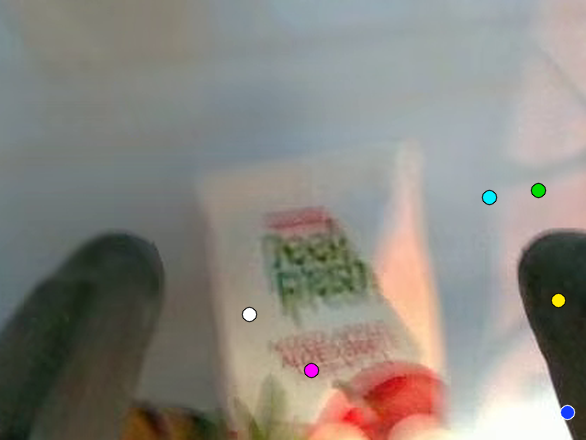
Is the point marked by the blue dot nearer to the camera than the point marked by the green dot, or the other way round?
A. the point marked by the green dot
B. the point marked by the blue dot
B. the point marked by the blue dot
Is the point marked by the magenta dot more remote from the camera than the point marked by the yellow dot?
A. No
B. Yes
B. Yes
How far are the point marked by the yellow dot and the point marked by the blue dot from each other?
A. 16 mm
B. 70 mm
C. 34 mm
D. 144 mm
A. 16 mm
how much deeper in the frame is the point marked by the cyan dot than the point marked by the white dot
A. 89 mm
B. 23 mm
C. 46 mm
A. 89 mm
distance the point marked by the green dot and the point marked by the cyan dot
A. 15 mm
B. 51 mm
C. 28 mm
C. 28 mm
